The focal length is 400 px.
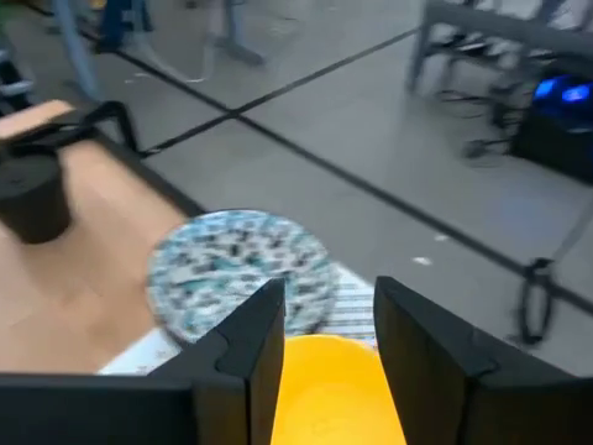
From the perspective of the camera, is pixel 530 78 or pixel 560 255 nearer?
pixel 560 255

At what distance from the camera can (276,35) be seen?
332.9 centimetres

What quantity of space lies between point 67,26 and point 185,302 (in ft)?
8.522

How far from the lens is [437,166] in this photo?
2.069 m

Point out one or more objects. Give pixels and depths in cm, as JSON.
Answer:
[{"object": "yellow bowls", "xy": [330, 383], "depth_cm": 22.5}]

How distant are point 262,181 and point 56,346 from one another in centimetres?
157.0

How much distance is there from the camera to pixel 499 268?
1.592 metres

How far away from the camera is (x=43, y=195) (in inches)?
19.42

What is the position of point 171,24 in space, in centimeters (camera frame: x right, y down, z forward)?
(-110.2, -174.0, 347.0)

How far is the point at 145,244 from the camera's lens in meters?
0.544

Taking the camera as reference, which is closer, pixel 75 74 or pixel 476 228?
pixel 476 228

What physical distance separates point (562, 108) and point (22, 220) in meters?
2.209

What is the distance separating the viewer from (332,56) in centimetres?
304.5

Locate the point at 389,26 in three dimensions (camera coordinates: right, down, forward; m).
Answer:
(0.810, -1.703, 3.489)

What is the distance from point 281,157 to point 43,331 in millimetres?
1733

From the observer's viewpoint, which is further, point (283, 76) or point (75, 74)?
point (283, 76)

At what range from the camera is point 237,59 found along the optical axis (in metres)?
2.971

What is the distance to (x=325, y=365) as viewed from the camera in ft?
0.757
